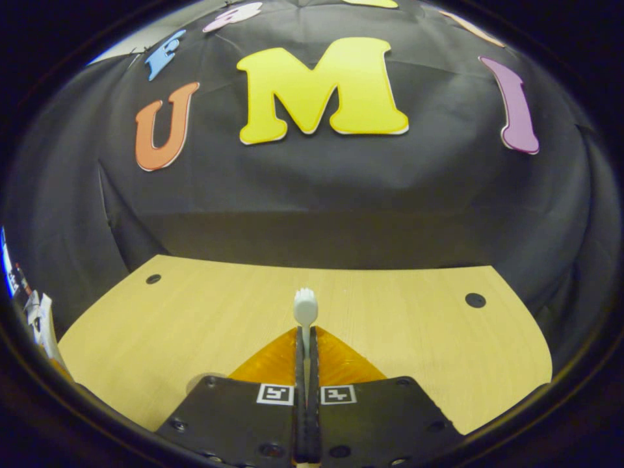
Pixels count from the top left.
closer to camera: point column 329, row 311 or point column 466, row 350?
point column 466, row 350
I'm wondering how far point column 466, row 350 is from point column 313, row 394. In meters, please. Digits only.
0.330
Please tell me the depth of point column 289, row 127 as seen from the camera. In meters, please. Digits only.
0.363
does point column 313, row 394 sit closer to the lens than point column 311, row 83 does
yes
